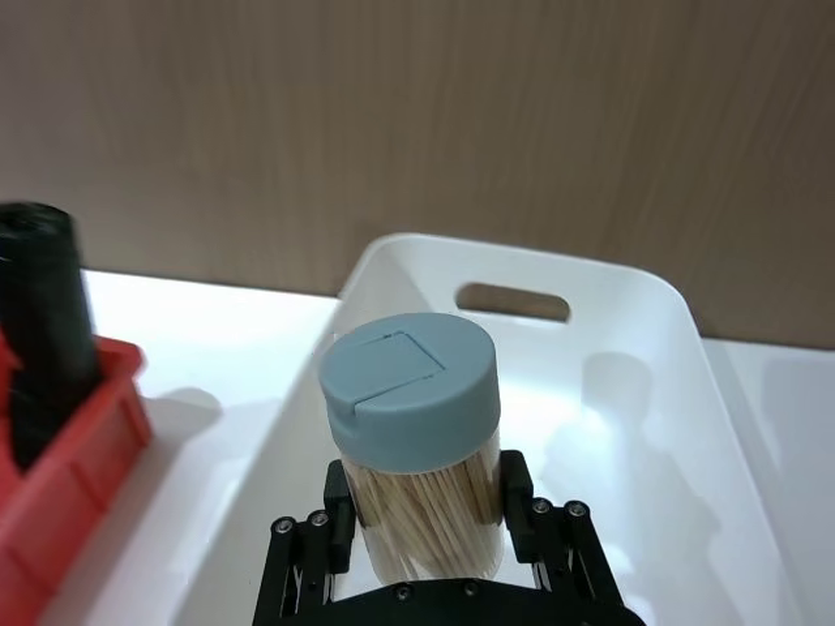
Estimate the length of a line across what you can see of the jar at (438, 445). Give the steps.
True span ≈ 4.0 cm
Endpoints: (341, 452), (498, 442)
Span in the image = sqrt((498 - 341)^2 + (452 - 442)^2) = 157 px
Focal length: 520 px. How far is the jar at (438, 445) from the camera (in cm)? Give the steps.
Distance = focal length * true span / span in the image = 520 * 4.0 / 157 = 13.2 cm
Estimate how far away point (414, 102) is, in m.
0.36
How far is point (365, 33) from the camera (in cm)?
34.0
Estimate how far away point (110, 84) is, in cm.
38.1
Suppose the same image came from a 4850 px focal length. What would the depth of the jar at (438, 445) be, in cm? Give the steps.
Distance = focal length * true span / span in the image = 4850 * 4.0 / 157 = 123.6 cm
